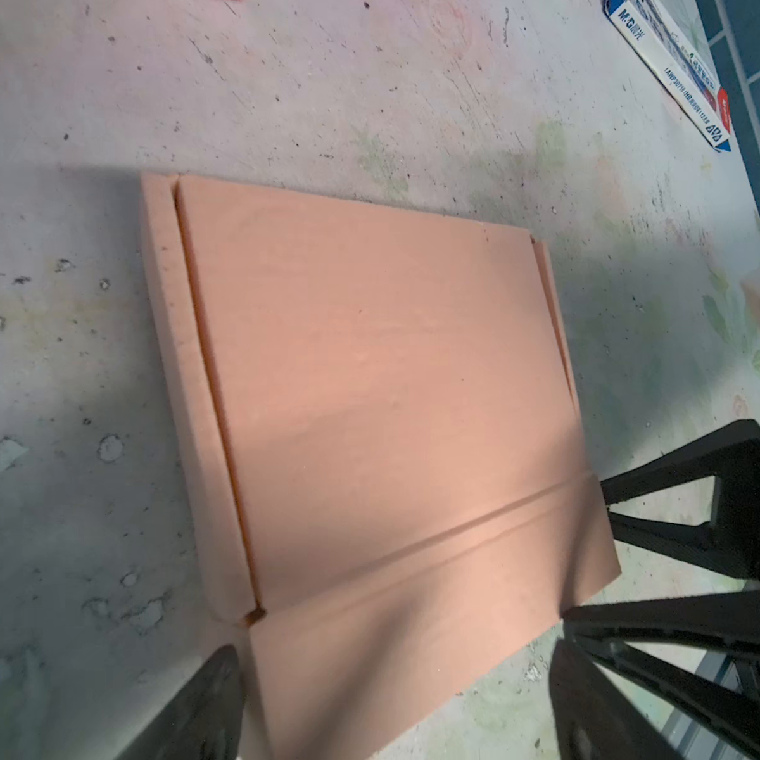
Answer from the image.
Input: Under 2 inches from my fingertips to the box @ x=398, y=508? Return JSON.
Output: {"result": true}
